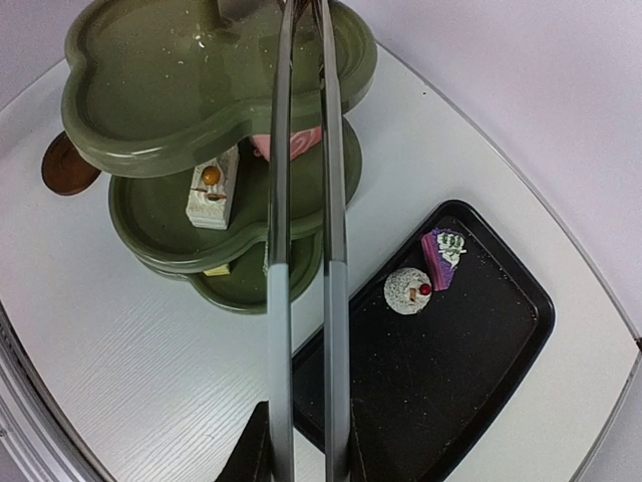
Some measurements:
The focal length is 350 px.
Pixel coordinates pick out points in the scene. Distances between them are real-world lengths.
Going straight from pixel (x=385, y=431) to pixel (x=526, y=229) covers 34.8 cm.
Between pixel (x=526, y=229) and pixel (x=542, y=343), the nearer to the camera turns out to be pixel (x=542, y=343).
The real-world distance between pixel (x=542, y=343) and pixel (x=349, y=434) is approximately 44.1 cm.
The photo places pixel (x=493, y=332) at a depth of 40.2 cm.
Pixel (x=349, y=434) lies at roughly 7.0 cm from the camera.
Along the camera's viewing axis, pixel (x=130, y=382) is 33.9 cm out.
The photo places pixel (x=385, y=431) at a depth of 35.6 cm.
